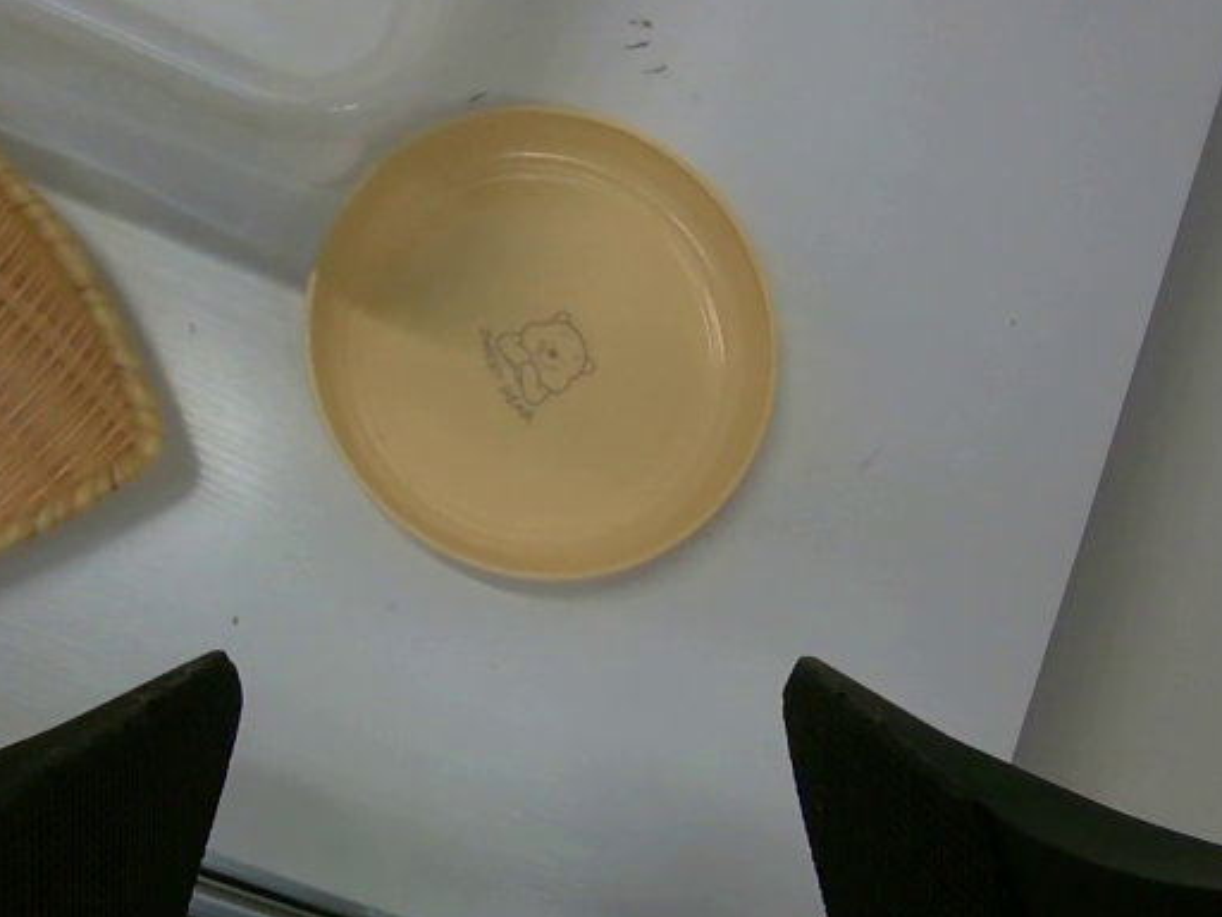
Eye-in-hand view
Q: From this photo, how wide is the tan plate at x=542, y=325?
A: About 7.8 inches across.
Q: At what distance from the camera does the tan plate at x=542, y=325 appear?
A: It's about 16.0 inches away.
